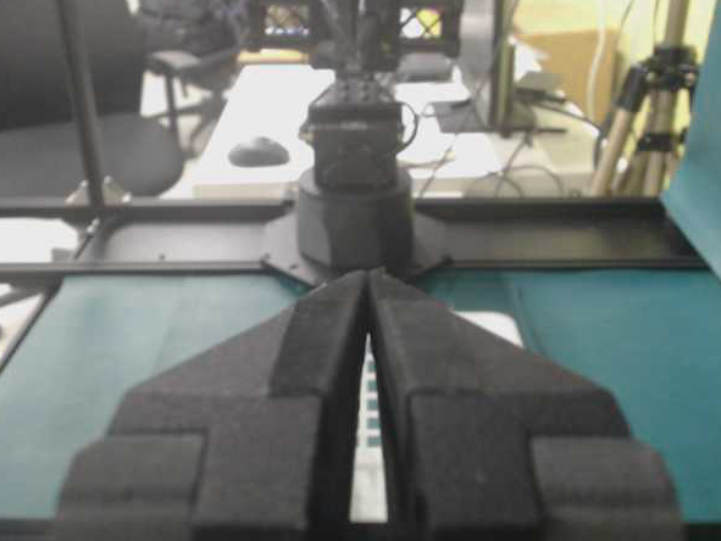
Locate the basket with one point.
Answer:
(493, 328)

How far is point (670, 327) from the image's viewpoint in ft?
2.403

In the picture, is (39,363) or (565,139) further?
(565,139)

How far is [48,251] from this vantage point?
84.9cm

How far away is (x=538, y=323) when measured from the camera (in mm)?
734

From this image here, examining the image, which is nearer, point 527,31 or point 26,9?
point 26,9

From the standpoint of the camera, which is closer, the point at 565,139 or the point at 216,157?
the point at 216,157

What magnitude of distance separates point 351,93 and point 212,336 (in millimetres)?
261

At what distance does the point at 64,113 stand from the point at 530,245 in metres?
1.516

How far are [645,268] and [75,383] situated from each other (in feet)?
1.882

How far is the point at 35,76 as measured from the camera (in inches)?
76.18

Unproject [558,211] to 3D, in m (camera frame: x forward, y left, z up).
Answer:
(0.952, -0.236, 0.071)

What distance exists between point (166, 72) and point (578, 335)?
155.4 cm

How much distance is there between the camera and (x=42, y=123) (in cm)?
198.9

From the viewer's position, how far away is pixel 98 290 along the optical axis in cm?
77.6

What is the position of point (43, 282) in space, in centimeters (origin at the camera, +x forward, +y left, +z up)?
(79.6, 32.0, -1.2)

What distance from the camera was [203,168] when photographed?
1193 mm

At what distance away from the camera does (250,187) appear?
44.90 inches
